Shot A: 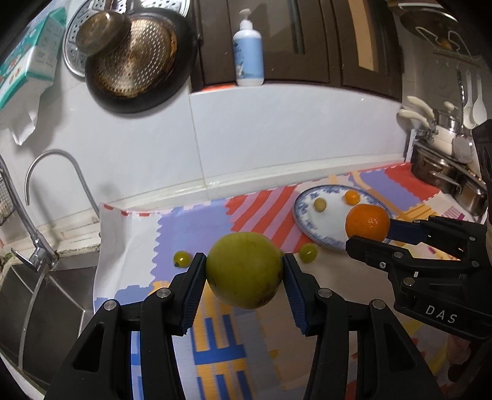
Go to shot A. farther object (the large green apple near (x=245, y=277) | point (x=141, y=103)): point (x=141, y=103)
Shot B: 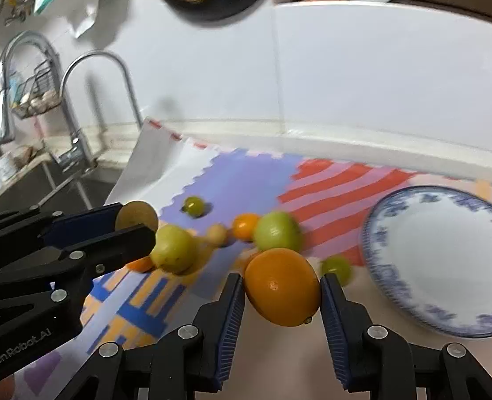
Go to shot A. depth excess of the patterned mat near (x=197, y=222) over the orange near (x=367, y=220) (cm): 25.8
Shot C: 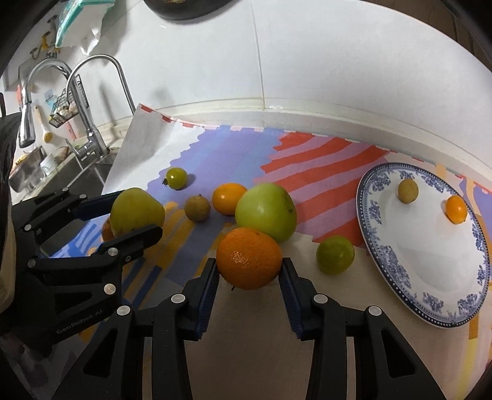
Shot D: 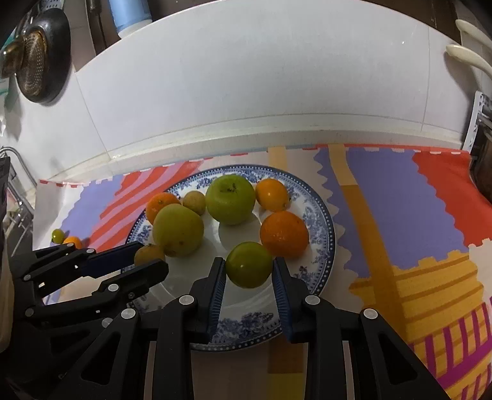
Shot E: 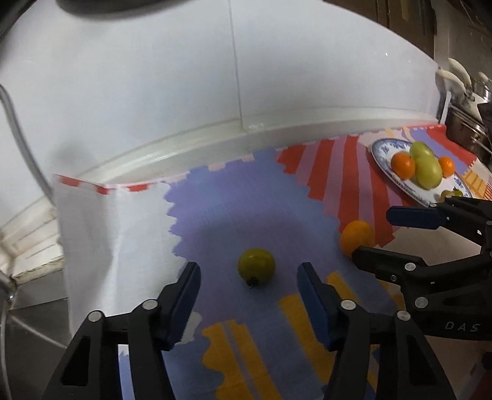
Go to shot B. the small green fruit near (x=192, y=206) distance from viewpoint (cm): 33.8
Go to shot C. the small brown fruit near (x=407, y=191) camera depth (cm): 15.5
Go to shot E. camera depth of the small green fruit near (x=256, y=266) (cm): 13.4
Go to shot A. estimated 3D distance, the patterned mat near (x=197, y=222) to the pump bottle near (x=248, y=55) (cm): 35.8
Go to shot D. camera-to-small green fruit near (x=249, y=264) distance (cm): 11.0
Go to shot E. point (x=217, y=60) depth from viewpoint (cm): 19.4
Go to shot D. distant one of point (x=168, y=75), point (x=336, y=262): point (x=168, y=75)
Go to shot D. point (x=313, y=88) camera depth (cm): 22.7
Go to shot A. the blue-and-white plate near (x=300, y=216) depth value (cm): 34.7
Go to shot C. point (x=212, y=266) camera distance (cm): 10.9
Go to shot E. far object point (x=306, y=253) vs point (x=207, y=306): point (x=306, y=253)
